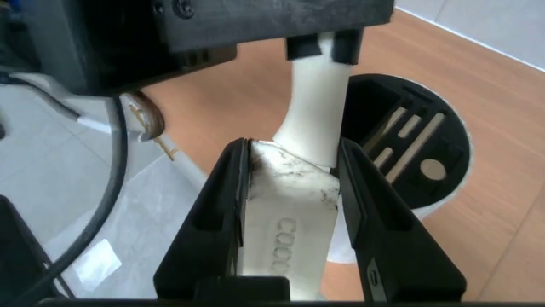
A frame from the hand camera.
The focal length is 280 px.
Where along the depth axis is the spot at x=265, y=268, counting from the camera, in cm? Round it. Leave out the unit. 14
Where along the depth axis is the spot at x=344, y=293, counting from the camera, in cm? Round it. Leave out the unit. 37
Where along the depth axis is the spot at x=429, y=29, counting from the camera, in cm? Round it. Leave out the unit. 65
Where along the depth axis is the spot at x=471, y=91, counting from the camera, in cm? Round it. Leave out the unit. 55
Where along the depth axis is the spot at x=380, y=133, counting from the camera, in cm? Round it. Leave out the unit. 25
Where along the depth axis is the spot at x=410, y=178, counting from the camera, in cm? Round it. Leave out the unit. 23
